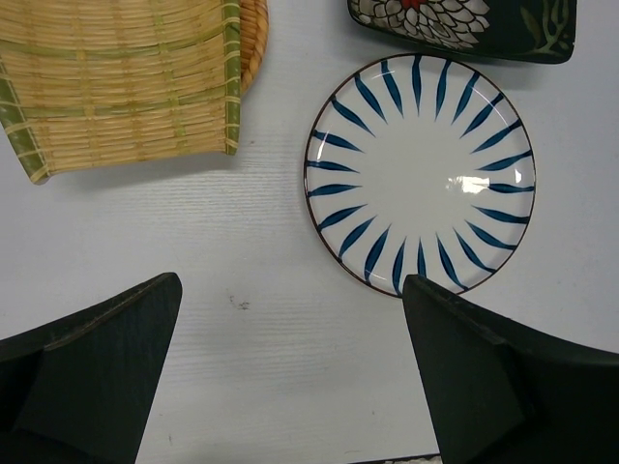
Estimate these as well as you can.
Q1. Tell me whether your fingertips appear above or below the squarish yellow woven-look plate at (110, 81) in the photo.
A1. below

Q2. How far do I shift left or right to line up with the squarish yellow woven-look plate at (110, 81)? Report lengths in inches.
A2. left by 4.9 in

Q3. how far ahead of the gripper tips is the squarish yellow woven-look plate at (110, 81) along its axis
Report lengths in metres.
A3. 0.153 m

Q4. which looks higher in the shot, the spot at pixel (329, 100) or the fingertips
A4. the spot at pixel (329, 100)

